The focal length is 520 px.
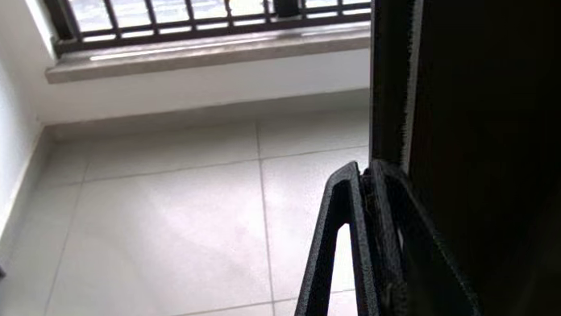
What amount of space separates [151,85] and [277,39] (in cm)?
47.3

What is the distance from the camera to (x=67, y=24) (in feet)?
6.072

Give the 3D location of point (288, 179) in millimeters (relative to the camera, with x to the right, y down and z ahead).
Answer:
(29, 75, 1719)

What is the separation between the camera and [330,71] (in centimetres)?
193.2

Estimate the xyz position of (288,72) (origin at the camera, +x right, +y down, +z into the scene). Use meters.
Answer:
(0.033, -0.304, 1.917)

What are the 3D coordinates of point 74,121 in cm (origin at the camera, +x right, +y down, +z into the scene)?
(-74.1, -12.6, 196.1)

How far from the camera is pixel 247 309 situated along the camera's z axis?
53.35 inches

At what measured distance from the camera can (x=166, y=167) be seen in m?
1.826

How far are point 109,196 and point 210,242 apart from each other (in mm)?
416

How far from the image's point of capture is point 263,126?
1.951 metres

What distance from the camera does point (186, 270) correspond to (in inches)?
58.09

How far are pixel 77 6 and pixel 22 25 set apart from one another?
0.608 ft

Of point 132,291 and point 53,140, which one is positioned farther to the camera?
point 53,140

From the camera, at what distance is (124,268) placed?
150.2 centimetres

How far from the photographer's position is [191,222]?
1614mm

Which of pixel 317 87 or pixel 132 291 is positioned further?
pixel 317 87

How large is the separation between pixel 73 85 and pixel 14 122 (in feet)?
0.742

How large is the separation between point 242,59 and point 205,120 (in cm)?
28.6

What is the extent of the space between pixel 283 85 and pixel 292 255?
0.718 m

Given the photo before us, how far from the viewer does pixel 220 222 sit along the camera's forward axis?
1602mm
